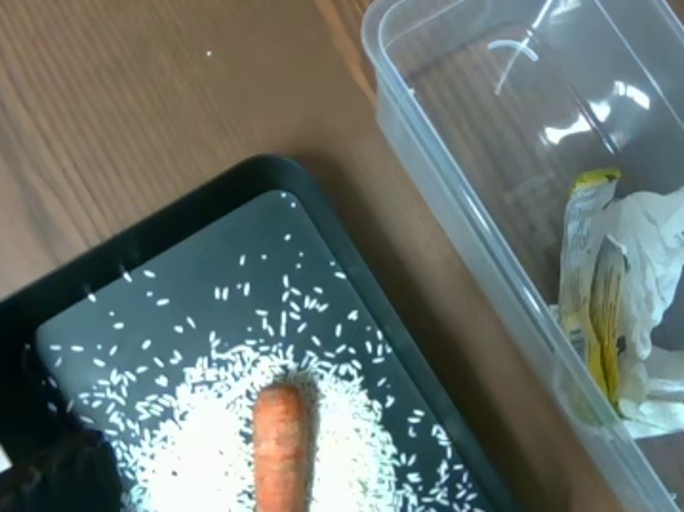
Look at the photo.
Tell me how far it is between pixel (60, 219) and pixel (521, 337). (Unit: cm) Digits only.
26.1

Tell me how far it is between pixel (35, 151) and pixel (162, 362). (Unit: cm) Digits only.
13.6

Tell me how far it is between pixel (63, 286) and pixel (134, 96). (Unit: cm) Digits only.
11.4

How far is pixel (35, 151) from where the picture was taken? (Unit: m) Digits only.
0.355

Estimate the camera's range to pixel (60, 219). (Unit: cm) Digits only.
35.1

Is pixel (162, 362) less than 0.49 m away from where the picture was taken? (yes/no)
Yes

